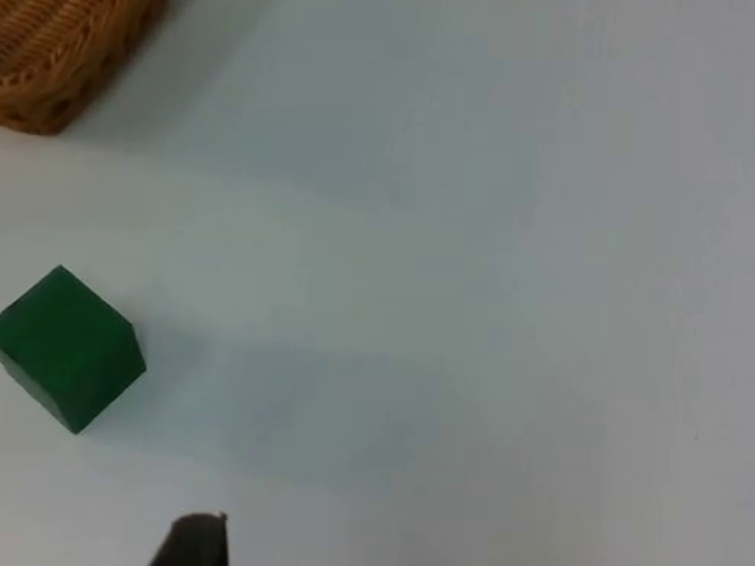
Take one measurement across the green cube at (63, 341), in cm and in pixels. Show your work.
Physical size ≈ 6.7 cm
Endpoints: (19, 297), (118, 396)
Size in the image = √((118 − 19)² + (396 − 297)²) = 140 px
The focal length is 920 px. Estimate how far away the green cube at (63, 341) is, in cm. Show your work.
Depth = focal length × physical size ÷ size in the image = 920 × 6.7 ÷ 140 = 44.0 cm
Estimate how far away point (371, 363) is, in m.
0.465
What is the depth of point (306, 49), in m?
0.566
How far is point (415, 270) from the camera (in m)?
0.490
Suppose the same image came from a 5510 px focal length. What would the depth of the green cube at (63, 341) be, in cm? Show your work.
Depth = focal length × physical size ÷ size in the image = 5510 × 6.7 ÷ 140 = 263.7 cm
